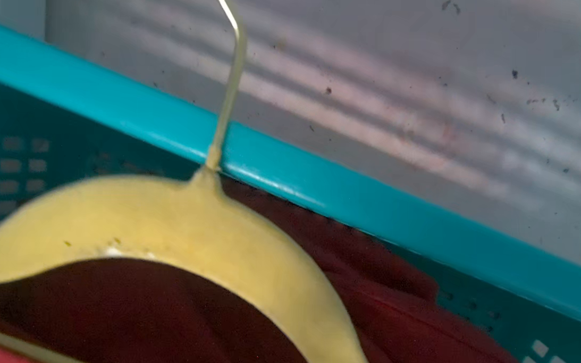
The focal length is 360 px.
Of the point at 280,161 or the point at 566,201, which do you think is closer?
the point at 280,161

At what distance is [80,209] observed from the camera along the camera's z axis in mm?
101

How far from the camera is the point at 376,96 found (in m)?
0.191

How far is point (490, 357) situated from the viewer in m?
0.128

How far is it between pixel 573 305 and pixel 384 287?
0.064m

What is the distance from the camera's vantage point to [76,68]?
0.103 metres

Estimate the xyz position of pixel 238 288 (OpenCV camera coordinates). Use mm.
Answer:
(-14, 28, 96)

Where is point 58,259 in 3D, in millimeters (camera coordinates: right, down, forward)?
(-65, 21, 104)

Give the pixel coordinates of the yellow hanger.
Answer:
(183, 228)

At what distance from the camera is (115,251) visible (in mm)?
101

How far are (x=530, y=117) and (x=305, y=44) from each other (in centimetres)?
11.8

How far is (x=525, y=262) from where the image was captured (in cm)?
9.5

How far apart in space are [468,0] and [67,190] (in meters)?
0.184

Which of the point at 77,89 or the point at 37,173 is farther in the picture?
the point at 37,173

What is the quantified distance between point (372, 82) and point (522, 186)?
0.094m

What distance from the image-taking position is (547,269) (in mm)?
94

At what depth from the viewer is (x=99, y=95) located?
0.333 feet
